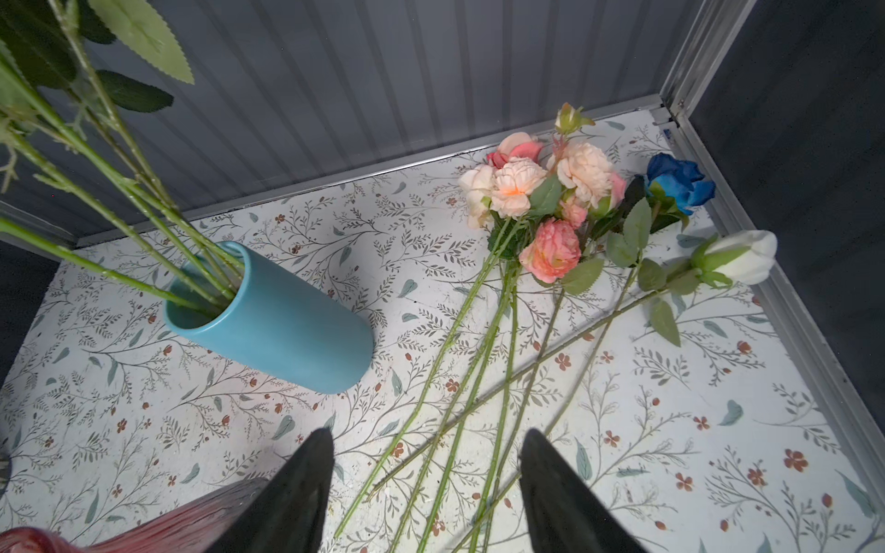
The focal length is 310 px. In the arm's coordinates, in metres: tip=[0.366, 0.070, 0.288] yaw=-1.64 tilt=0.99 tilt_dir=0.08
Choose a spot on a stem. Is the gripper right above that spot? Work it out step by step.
Stem: at (173, 298)
Spot straight below the gripper: (486, 454)
Offset right in the picture ≈ -0.199 m
Offset up in the picture ≈ 0.088 m
Picture right, in the arm's axes = (cos(yaw), sin(yaw)) = (cos(-1.64), sin(-1.64)) = (-0.069, -0.998)
Picture up, in the arm's axes = (-sin(yaw), cos(yaw)) = (0.998, -0.069)
Move = offset right × picture right + offset up × picture up = -0.199 × (-0.069, -0.998) + 0.088 × (0.998, -0.069) = (0.102, 0.193) m
Target = tip + move = (0.366, 0.070) + (0.102, 0.193) = (0.468, 0.263) m
Distance to move = √(0.102² + 0.193²) = 0.218 m
Lined up (within 0.02 m)? 0.218 ≥ 0.02, so no
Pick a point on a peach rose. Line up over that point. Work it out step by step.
Peach rose: at (551, 256)
Spot straight below the gripper: (486, 454)
Offset right in the picture ≈ 0.091 m
Offset up in the picture ≈ 0.181 m
Picture right, in the arm's axes = (cos(yaw), sin(yaw)) = (cos(-1.64), sin(-1.64)) = (-0.069, -0.998)
Picture up, in the arm's axes = (-sin(yaw), cos(yaw)) = (0.998, -0.069)
Move = offset right × picture right + offset up × picture up = 0.091 × (-0.069, -0.998) + 0.181 × (0.998, -0.069) = (0.174, -0.103) m
Target = tip + move = (0.366, 0.070) + (0.174, -0.103) = (0.540, -0.033) m
Distance to move = √(0.174² + (-0.103)²) = 0.202 m
Lined up before the move (within 0.02 m)? 0.202 ≥ 0.02, so no
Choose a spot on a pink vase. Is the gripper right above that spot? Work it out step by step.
Pink vase: at (185, 531)
Spot straight below the gripper: (486, 454)
Offset right in the picture ≈ -0.236 m
Offset up in the picture ≈ -0.053 m
Picture right, in the arm's axes = (cos(yaw), sin(yaw)) = (cos(-1.64), sin(-1.64)) = (-0.069, -0.998)
Picture up, in the arm's axes = (-sin(yaw), cos(yaw)) = (0.998, -0.069)
Move = offset right × picture right + offset up × picture up = -0.236 × (-0.069, -0.998) + (-0.053) × (0.998, -0.069) = (-0.037, 0.239) m
Target = tip + move = (0.366, 0.070) + (-0.037, 0.239) = (0.329, 0.309) m
Distance to move = √((-0.037)² + 0.239²) = 0.242 m
Lined up (within 0.02 m)? 0.242 ≥ 0.02, so no
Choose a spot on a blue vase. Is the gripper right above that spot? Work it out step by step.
Blue vase: at (284, 329)
Spot straight below the gripper: (486, 454)
Offset right in the picture ≈ -0.144 m
Offset up in the picture ≈ 0.080 m
Picture right, in the arm's axes = (cos(yaw), sin(yaw)) = (cos(-1.64), sin(-1.64)) = (-0.069, -0.998)
Picture up, in the arm's axes = (-sin(yaw), cos(yaw)) = (0.998, -0.069)
Move = offset right × picture right + offset up × picture up = -0.144 × (-0.069, -0.998) + 0.080 × (0.998, -0.069) = (0.090, 0.138) m
Target = tip + move = (0.366, 0.070) + (0.090, 0.138) = (0.456, 0.208) m
Distance to move = √(0.090² + 0.138²) = 0.165 m
Lined up (within 0.02 m)? 0.165 ≥ 0.02, so no
